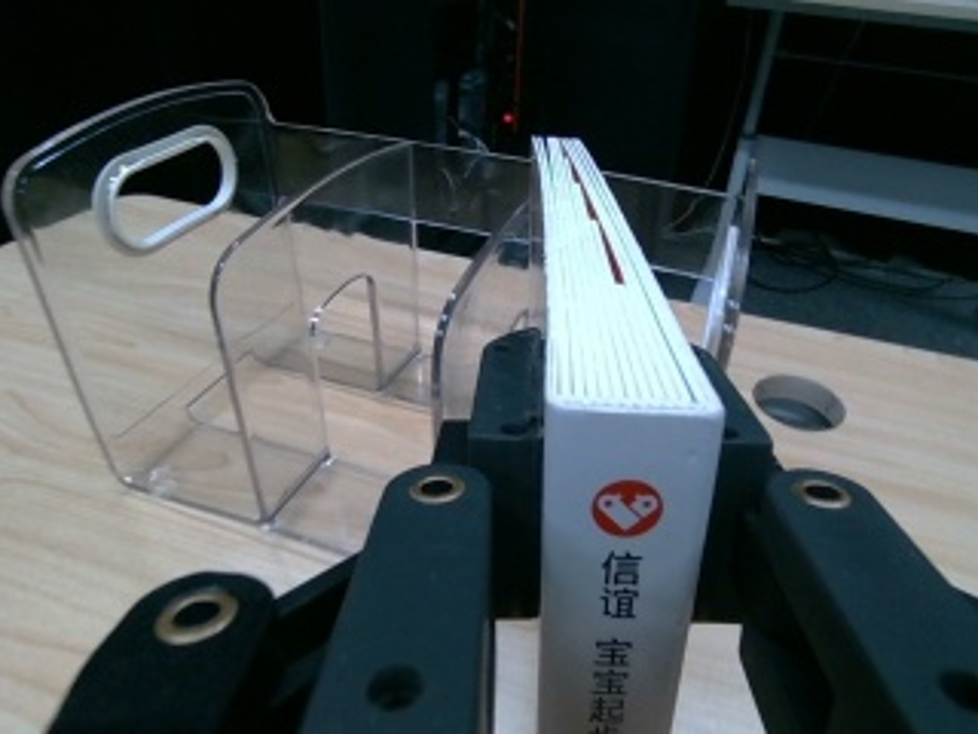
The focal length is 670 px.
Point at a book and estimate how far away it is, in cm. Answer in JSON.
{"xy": [621, 444], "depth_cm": 7.2}
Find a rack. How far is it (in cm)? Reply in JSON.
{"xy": [273, 307], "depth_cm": 24.4}
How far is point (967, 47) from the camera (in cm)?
145.1
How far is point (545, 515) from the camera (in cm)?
7.5
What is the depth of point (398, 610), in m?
0.06
